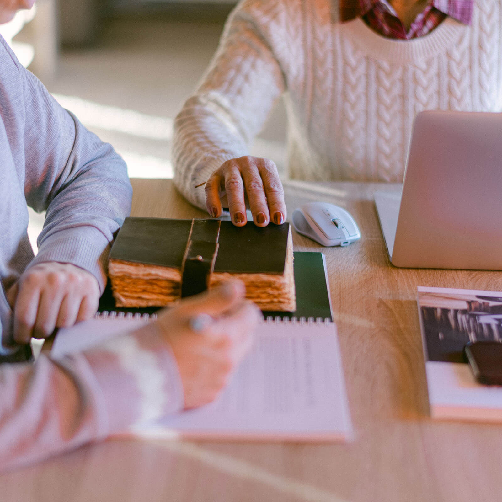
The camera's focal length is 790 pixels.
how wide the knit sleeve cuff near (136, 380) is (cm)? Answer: About 8.1 centimetres.
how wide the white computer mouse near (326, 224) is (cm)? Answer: About 5.5 centimetres.
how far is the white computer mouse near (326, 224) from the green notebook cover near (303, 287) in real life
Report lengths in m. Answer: About 0.142 metres.
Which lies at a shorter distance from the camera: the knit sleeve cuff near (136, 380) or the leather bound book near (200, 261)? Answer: The knit sleeve cuff.
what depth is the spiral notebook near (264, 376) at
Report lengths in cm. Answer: About 77.6 centimetres.
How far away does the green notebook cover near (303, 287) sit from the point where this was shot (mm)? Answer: About 910 millimetres.
